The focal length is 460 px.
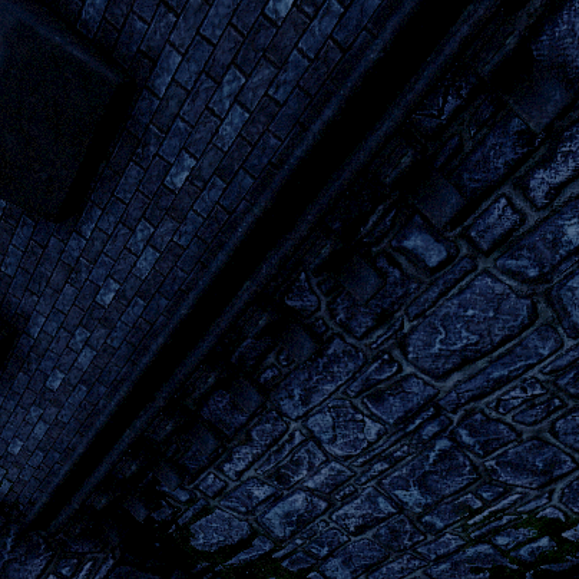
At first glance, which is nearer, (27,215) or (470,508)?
(27,215)

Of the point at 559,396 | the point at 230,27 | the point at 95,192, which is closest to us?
the point at 230,27

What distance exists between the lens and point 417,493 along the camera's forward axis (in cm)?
555

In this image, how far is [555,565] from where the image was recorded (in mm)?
5552

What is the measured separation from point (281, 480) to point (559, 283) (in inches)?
164

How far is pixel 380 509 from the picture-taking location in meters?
5.81

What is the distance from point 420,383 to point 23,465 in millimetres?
5304

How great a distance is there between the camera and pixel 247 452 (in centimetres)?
589

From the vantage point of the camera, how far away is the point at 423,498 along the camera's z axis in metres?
5.55

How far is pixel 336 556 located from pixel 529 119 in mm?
6146

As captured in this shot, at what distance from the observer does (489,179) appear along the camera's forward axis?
385cm

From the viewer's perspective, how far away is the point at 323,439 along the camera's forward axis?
551 cm

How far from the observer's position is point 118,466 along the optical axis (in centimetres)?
597

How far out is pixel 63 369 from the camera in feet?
17.2

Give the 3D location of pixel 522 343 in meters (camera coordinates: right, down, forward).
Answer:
(2.34, 0.55, 4.38)

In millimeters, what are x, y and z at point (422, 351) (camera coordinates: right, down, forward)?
(1404, 671, 4679)

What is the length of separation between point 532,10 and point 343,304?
2782 mm

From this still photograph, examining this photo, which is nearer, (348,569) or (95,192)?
(95,192)

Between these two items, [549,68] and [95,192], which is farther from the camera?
[95,192]

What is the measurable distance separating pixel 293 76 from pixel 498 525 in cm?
565

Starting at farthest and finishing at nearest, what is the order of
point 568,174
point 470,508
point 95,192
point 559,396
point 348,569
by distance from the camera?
point 348,569 → point 470,508 → point 559,396 → point 95,192 → point 568,174

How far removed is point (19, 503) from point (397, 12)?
24.8 ft

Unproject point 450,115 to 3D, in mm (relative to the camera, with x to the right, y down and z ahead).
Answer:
(1308, -1378, 3733)
